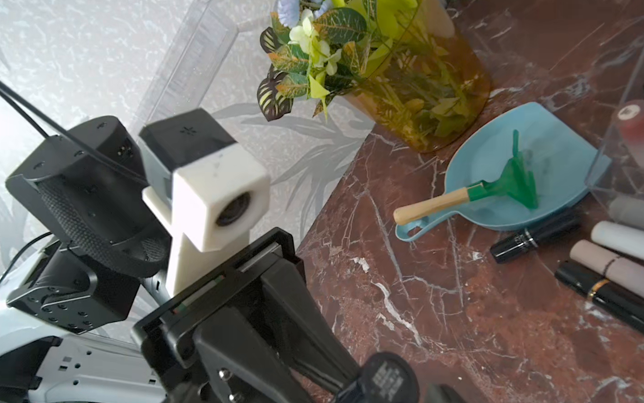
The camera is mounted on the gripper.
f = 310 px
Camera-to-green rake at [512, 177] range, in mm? The z-distance from the camera to the green rake at [512, 177] is 350mm.
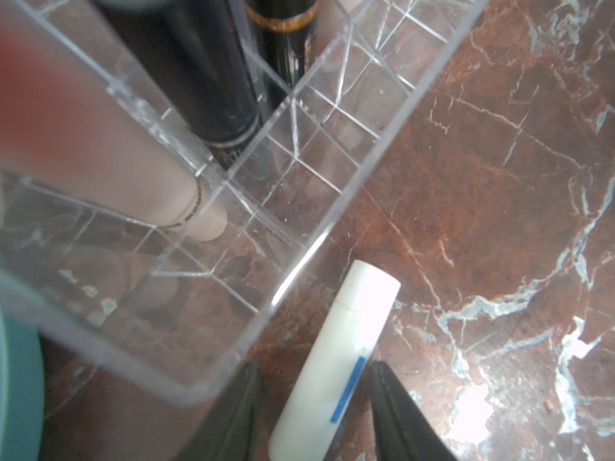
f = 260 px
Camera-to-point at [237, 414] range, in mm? The z-distance from the camera to the point at [237, 414] is 72mm.
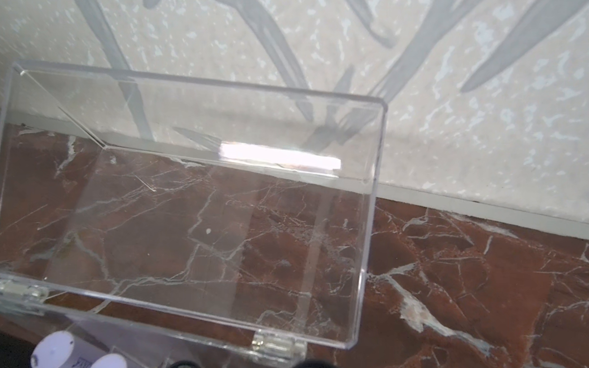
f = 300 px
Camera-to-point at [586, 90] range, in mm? The z-distance from the camera to the point at [586, 90] is 223mm.
